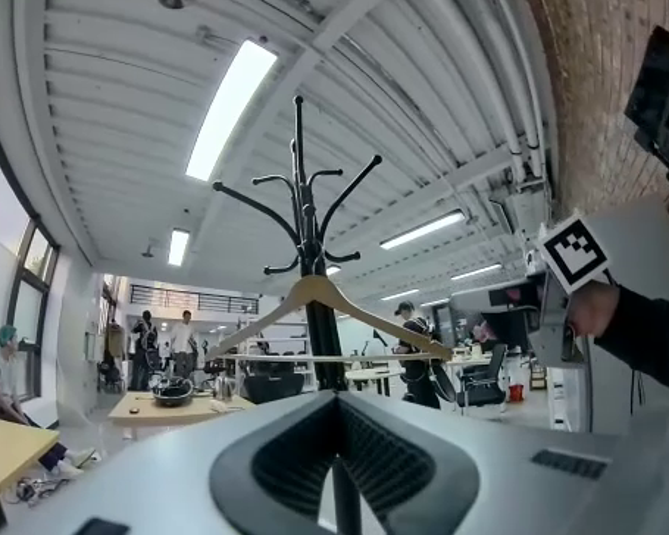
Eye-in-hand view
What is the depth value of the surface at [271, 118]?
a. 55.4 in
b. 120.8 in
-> a.
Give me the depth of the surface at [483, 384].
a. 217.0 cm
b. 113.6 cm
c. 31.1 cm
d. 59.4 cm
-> a.
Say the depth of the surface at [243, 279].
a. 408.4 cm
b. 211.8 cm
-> a.
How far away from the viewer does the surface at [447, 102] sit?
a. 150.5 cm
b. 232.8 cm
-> a.
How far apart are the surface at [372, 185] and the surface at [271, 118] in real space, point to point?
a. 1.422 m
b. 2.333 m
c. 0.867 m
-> a.
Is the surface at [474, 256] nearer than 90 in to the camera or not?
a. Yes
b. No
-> b.
